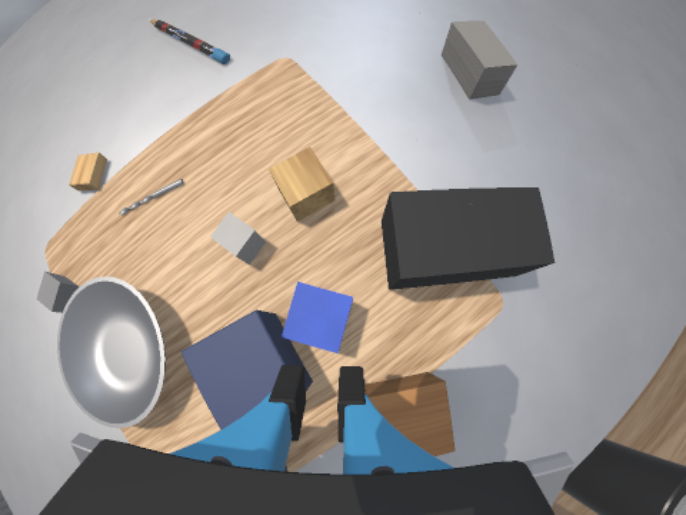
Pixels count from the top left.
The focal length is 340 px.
Prompt: Does the spot at pixel (x=639, y=128) fall at a range of less than 0.099 m from the camera?
[a] No [b] Yes
Response: [a]

Prompt: distance from camera to the cube seen at (x=416, y=409)?
[a] 0.150 m [b] 0.032 m [c] 0.327 m [d] 0.069 m
Response: [a]

Prompt: Estimate the distance that separates the block seen at (x=240, y=365) and the cube seen at (x=416, y=409).
[a] 0.087 m [b] 0.154 m [c] 0.050 m [d] 0.028 m
Response: [a]

Prompt: depth of the block seen at (x=240, y=365)
[a] 0.074 m [b] 0.149 m
Response: [b]

Prompt: What's the depth of the spot at pixel (x=432, y=219) in this frame?
[a] 0.161 m [b] 0.099 m
Response: [a]

Prompt: Taking 0.3 m as the threshold, is the bowl seen at (x=112, y=352) beyond it from the camera?
[a] Yes [b] No
Response: [b]

Prompt: From this vantage point, how far off is the spot at pixel (x=22, y=158)?
[a] 0.430 m [b] 0.235 m
Response: [b]

Prompt: Work out how far the spot at pixel (x=573, y=248) is from the camera's viewpoint.
[a] 0.206 m [b] 0.309 m
Response: [a]

